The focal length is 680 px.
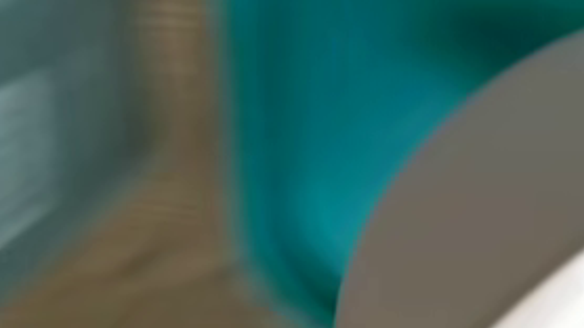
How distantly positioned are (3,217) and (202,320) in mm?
95

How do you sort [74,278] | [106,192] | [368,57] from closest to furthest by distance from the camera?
[368,57] → [106,192] → [74,278]

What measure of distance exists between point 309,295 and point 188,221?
0.147 ft

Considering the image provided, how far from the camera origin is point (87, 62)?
7.17 inches

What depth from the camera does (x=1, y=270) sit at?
160mm

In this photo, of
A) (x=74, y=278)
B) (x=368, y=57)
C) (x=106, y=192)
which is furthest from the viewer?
(x=74, y=278)

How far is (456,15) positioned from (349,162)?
0.051 m

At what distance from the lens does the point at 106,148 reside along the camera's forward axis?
0.197m

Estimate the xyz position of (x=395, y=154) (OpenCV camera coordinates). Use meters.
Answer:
(0.029, -0.003, 0.190)

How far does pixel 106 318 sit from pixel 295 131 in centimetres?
10.5

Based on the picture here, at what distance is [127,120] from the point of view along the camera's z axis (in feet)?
0.672

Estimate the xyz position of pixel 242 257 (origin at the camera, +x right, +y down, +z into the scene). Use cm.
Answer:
(-1.5, 3.0, 22.0)

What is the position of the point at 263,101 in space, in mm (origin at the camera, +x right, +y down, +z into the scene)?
(-7, -17, 189)

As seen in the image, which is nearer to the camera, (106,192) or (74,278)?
(106,192)

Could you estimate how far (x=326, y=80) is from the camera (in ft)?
0.606

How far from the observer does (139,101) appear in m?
0.205

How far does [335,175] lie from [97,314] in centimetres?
10.6

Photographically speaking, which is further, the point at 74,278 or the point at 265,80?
the point at 74,278

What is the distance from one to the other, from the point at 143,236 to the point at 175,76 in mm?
57

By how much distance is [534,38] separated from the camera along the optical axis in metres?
0.168

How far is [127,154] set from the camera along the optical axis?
0.208 metres

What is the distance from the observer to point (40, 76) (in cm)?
16.5
